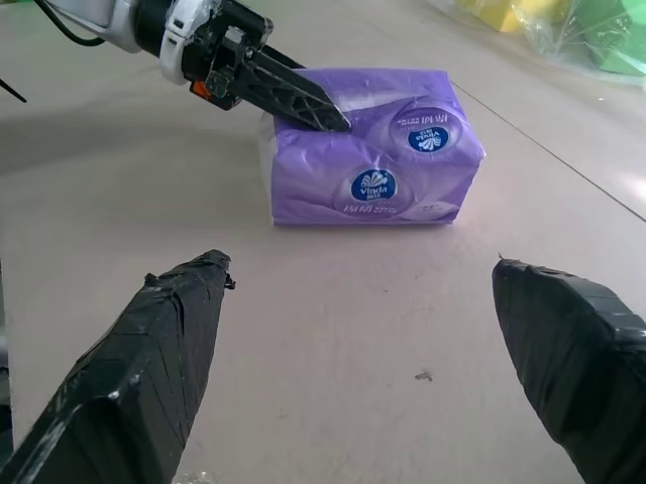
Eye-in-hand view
Find the distance between the point at (497, 268) and the camera. I need it in cm. Answer: 10.2 centimetres.
Tell me the distance between the pack at (369, 151) and the point at (503, 289). I need it in cm. Answer: 15.3 centimetres.
How far back is the point at (176, 16) relative to the point at (207, 278), as seen by the camera? I need it in cm. Answer: 14.1 centimetres.
What is the depth value of the pack at (369, 151)? I need it in cm. Answer: 23.5 centimetres.
depth from camera for the point at (357, 115)
I need it in cm. Answer: 24.8 centimetres.
What's the depth to the point at (503, 289)? I need it in cm. Answer: 9.7 centimetres.
What is the direct line distance between the point at (467, 453) and the point at (207, 278)? I need it in cm. Answer: 15.3 centimetres.
is the point at (467, 453) closer than 9 centimetres to the camera Answer: No.
